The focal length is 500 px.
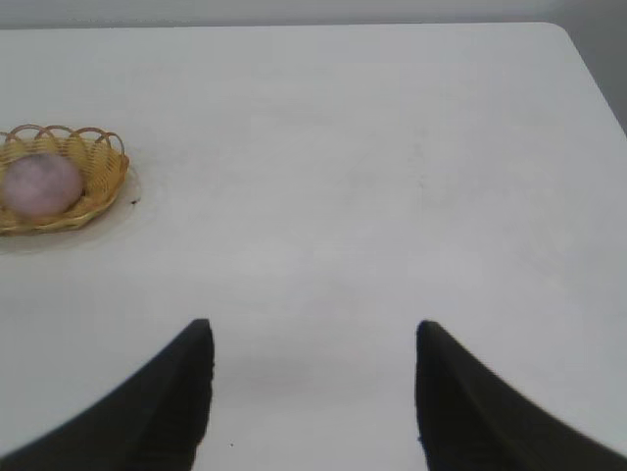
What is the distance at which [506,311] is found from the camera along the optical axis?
0.368 meters

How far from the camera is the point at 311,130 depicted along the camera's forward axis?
0.510 metres

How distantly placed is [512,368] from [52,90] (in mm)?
541

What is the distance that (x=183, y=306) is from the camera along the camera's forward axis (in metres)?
0.378

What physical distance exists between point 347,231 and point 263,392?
150mm

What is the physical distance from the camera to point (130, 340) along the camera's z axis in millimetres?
361

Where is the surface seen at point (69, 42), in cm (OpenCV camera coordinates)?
(-31.1, -22.9, 63.7)

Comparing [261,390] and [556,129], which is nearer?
[261,390]

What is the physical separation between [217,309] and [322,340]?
0.271 ft

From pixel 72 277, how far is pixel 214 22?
42.7 centimetres

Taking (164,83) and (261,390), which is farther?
(164,83)

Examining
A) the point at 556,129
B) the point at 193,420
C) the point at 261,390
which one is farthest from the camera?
the point at 556,129

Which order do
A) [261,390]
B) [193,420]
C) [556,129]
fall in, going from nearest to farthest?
[193,420] < [261,390] < [556,129]

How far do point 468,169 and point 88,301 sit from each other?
342 mm

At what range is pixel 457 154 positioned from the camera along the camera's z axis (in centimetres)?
48.1

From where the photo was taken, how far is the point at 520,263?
395mm

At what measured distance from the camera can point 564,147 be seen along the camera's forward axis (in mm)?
484

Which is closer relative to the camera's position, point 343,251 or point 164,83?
point 343,251

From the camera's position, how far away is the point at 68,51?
24.50 inches

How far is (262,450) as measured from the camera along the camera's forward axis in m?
0.309

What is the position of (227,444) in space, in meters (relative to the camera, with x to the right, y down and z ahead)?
(-0.055, 0.136, 0.312)

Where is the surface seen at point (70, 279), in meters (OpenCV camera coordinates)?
(-0.193, 0.042, 0.397)

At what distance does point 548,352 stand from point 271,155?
0.290m
